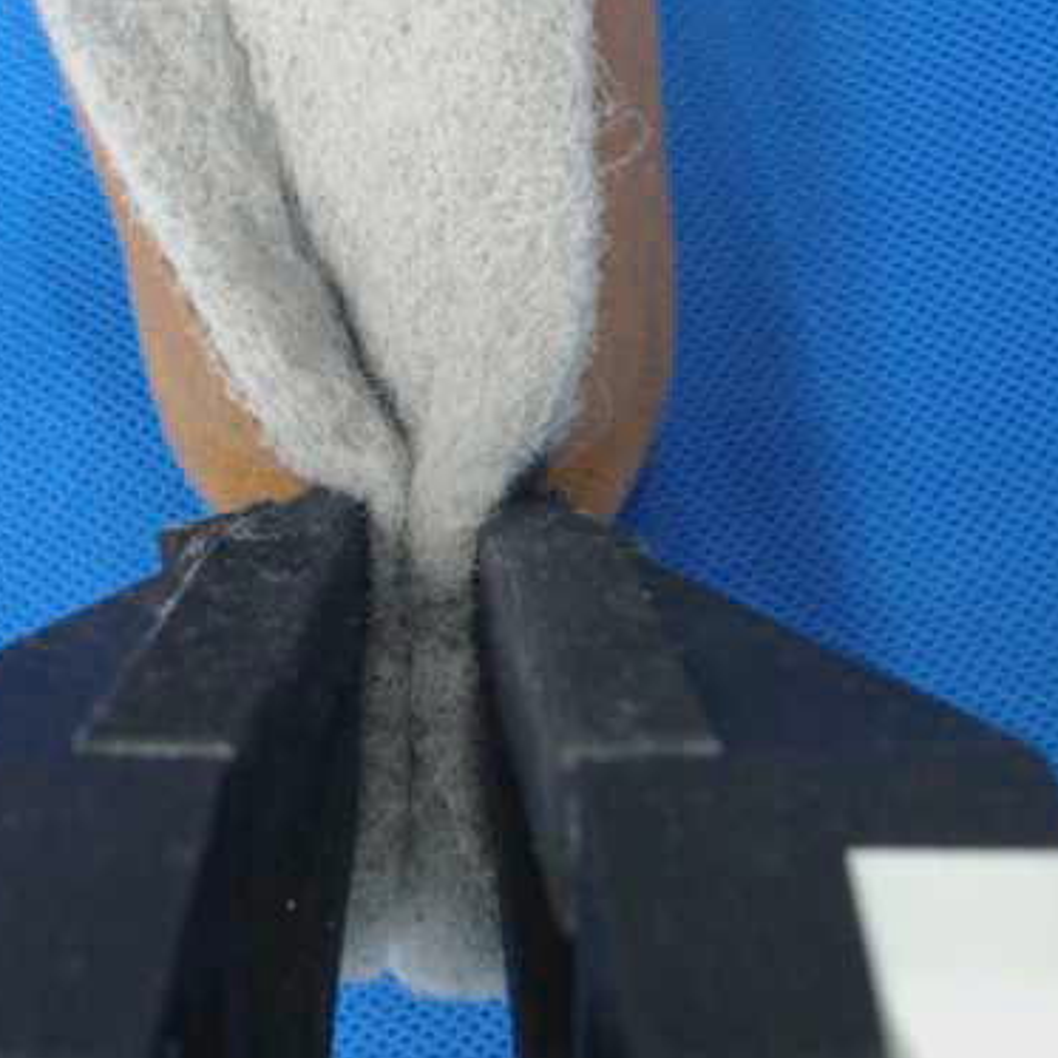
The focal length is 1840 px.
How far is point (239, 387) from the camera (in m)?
0.153
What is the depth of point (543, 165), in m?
0.150
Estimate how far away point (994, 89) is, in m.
0.185
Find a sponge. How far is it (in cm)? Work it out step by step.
Pixel: (353, 32)
Opposite edges: (183, 461), (671, 311)
Size in the image = √((671 - 183)² + (461 - 311)²) = 511 px
Actual size ≈ 4.5 cm
Distance from the camera = focal length · actual size / size in the image = 1840 · 4.5 / 511 = 16.2 cm
